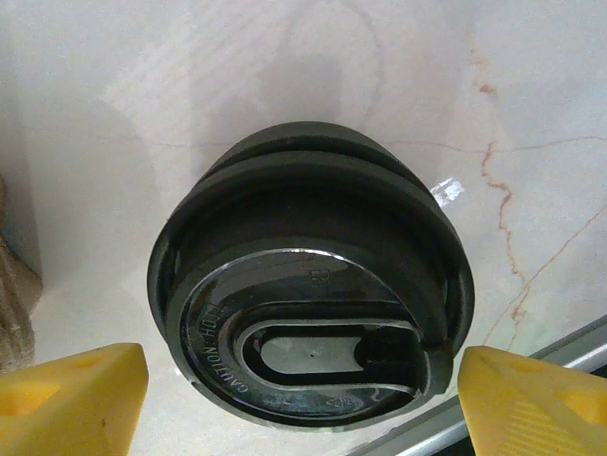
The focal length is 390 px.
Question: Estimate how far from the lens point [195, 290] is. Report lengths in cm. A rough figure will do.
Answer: approx. 9 centimeters

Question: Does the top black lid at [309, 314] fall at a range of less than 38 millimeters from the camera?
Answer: no

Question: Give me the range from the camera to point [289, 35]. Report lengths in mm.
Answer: approx. 128 millimeters

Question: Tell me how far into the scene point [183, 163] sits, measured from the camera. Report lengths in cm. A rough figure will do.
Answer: approx. 14 centimeters

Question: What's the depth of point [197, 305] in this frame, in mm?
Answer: approx. 94 millimeters

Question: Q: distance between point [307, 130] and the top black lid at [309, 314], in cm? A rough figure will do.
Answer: approx. 6 centimeters

